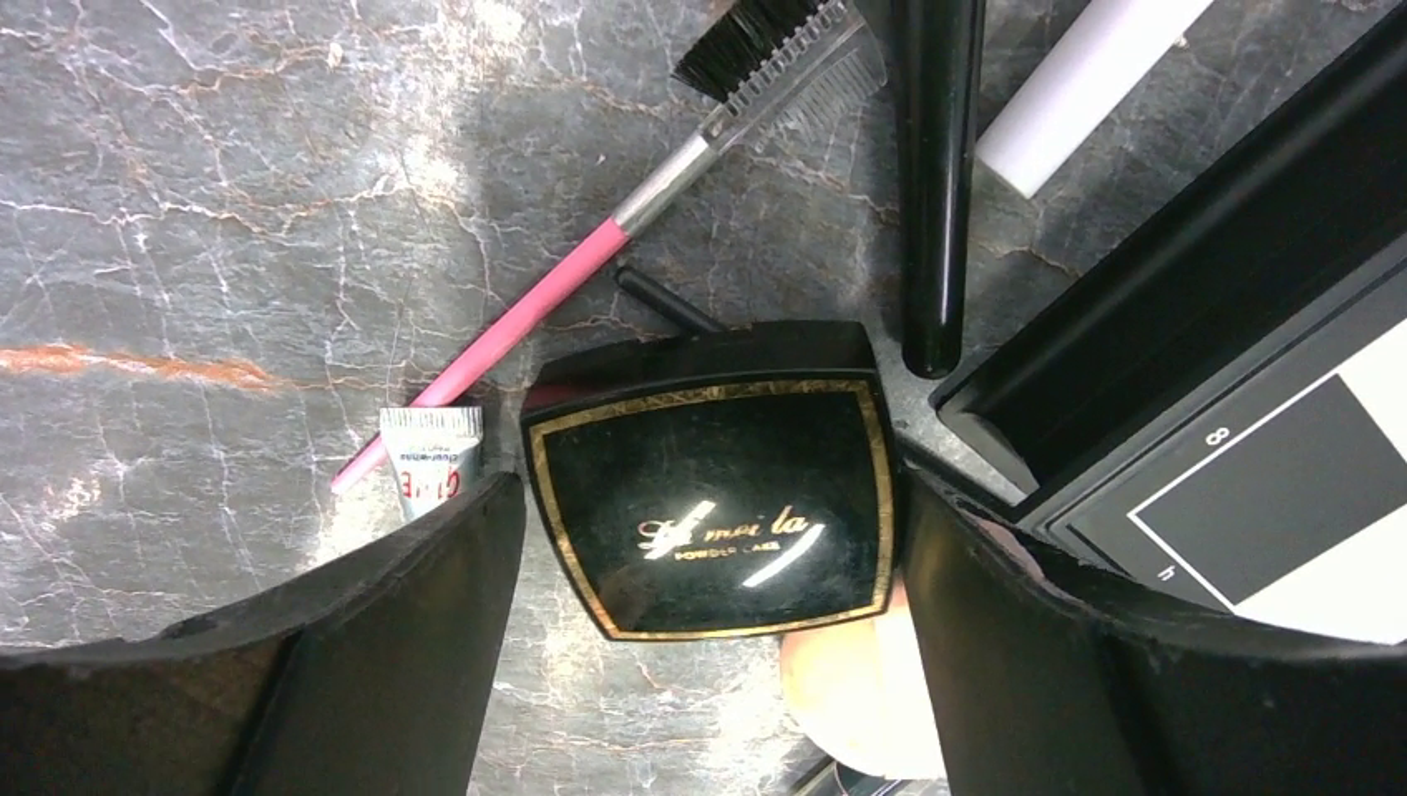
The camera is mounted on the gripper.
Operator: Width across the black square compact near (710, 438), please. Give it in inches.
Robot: Approx. 2.5 inches
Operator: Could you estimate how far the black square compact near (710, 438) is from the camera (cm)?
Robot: Approx. 12.1 centimeters
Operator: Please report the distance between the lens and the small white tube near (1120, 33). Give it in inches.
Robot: Approx. 4.1 inches
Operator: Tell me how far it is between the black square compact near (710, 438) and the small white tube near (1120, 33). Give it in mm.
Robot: Approx. 87 millimeters
